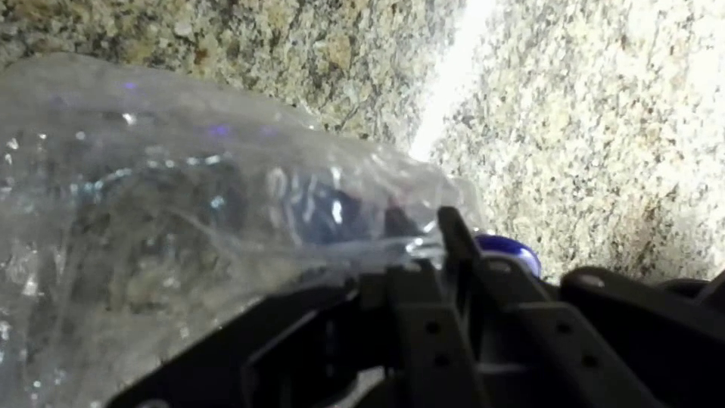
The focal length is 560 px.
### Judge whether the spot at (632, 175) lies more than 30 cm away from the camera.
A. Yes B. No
A

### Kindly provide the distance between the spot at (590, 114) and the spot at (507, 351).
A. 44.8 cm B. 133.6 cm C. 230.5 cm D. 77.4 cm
A

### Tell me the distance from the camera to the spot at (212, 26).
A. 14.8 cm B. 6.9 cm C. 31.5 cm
C

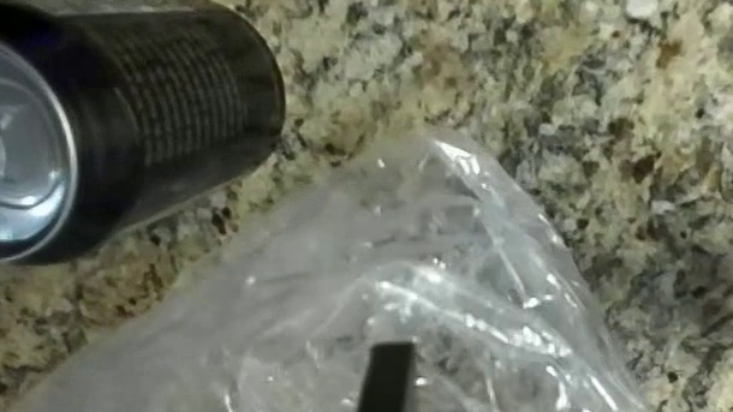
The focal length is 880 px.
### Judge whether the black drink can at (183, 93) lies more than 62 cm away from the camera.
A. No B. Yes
A

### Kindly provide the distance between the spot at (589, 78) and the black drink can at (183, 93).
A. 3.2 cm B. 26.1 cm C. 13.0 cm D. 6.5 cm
C

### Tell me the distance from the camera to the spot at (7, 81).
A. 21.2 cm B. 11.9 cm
A

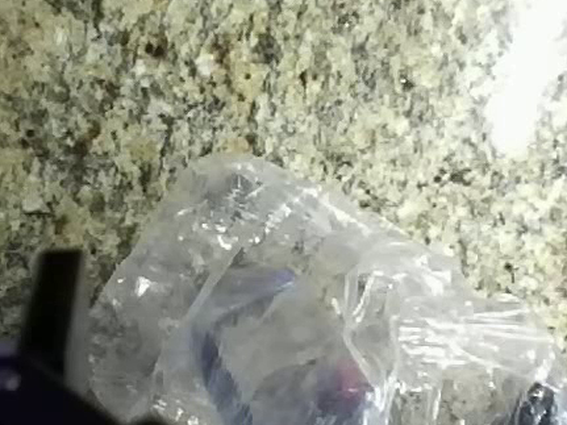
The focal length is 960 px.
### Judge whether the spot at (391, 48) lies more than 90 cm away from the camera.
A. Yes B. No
B

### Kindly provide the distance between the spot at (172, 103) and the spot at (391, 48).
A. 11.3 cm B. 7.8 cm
A

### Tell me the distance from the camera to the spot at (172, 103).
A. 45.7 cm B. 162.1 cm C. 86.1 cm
A

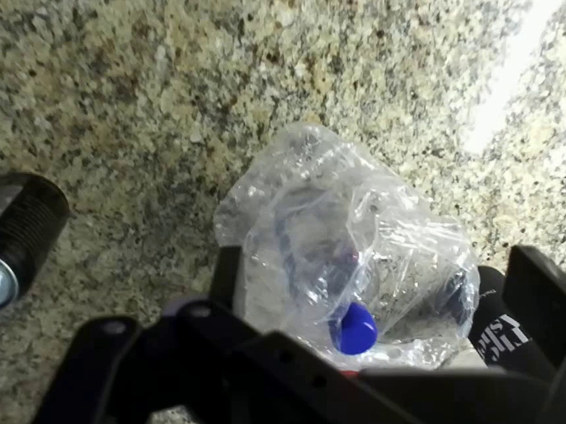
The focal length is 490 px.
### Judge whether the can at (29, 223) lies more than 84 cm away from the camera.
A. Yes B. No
B

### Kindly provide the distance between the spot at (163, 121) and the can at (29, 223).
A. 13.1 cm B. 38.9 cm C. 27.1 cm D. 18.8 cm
A

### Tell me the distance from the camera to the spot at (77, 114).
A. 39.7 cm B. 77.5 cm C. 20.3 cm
A

